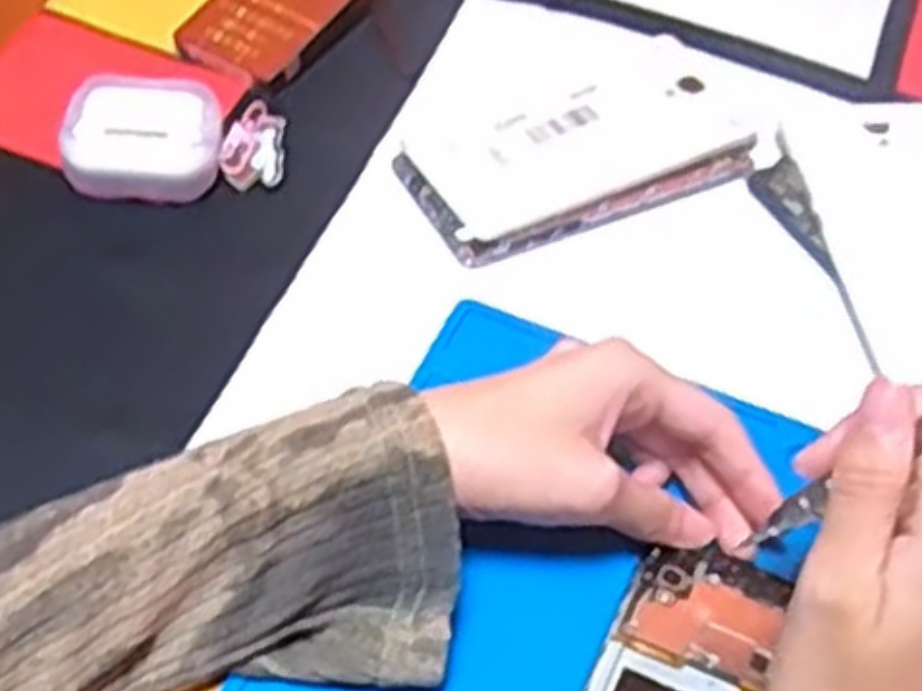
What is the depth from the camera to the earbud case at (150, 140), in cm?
53.0
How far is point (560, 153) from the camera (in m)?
0.528
